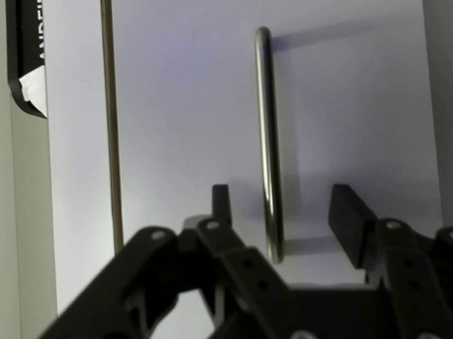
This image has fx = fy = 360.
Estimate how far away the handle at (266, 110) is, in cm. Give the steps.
Physical span ≈ 10.8 cm
Endpoints: (262, 27), (276, 263)
Span in the image = √((276 − 262)² + (263 − 27)²) = 236 px
Depth = focal length × physical span / span in the image = 360 × 10.8 / 236 = 16.5 cm
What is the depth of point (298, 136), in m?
0.163
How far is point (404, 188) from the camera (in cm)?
15.2
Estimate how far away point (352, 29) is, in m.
0.160
